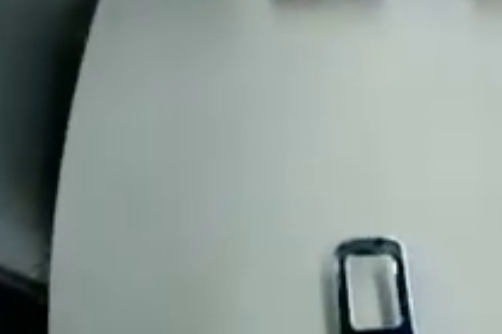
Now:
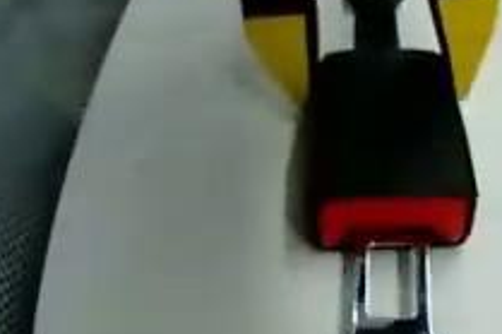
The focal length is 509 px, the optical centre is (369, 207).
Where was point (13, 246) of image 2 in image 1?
[51, 52]
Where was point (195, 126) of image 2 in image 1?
out of view
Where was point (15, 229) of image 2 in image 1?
[53, 41]
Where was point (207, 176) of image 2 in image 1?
out of view
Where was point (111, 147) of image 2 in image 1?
out of view
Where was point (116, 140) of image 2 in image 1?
out of view
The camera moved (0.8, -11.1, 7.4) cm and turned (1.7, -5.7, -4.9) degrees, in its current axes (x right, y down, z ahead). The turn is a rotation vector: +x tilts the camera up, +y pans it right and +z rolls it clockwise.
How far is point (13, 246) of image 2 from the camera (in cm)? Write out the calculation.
In image 1: (51, 52)
Lens distortion: too large to triangulate
Estimated depth ≈ 18.0 cm
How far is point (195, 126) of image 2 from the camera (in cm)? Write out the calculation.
In image 1: out of view, so can't triangulate
Estimated depth ≈ 19.2 cm
